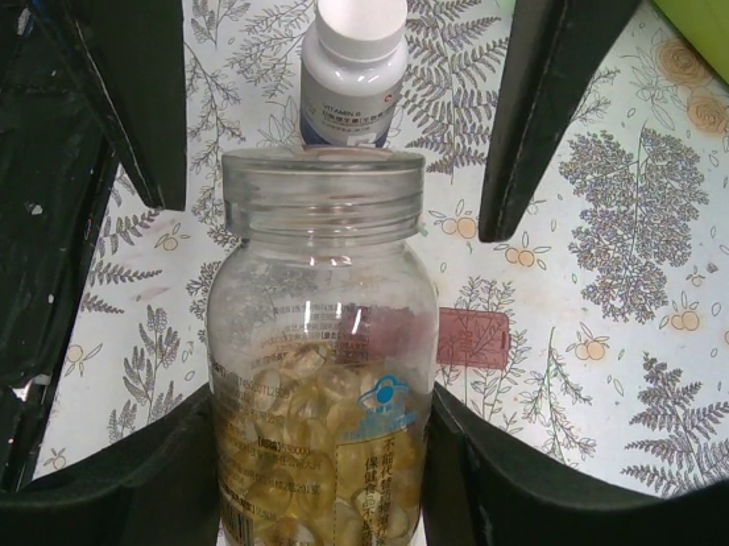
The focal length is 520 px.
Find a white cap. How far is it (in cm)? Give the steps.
Position in the image: (359, 29)
Edge pixels: (317, 30), (404, 30)
Apparent size = 404 - 317 = 87 px
True size ≈ 3.7 cm
Depth = focal length · true size / apparent size = 520 · 3.7 / 87 = 22.1 cm
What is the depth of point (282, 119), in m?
0.300
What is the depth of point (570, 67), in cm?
8.0
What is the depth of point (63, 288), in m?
0.266
